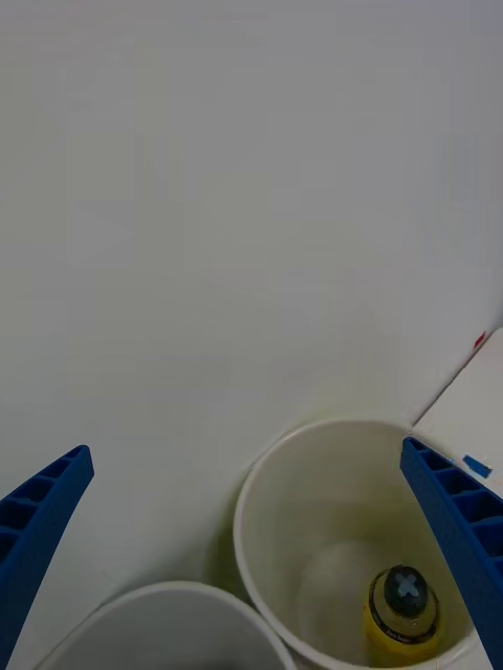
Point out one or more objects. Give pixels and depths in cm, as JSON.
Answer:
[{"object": "PET bottle", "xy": [398, 618], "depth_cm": 33.0}]

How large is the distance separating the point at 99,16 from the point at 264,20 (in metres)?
0.096

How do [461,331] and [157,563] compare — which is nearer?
[157,563]

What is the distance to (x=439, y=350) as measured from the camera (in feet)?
1.939

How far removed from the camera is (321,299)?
1.165 feet

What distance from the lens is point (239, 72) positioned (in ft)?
0.738

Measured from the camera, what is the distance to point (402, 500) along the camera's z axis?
0.420 metres

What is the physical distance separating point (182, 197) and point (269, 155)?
0.068 m

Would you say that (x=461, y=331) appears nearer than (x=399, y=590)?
No

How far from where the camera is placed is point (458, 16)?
332mm

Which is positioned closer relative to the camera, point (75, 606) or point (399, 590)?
point (75, 606)

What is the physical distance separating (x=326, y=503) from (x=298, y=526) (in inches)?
1.55

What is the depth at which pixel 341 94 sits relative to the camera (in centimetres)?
28.1

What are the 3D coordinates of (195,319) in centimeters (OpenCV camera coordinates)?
(-3.6, -1.2, 27.2)

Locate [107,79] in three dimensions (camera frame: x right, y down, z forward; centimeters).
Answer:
(-6.4, -11.6, 18.4)

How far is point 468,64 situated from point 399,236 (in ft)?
0.523

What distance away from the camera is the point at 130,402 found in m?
0.262

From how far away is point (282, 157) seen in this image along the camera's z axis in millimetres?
268
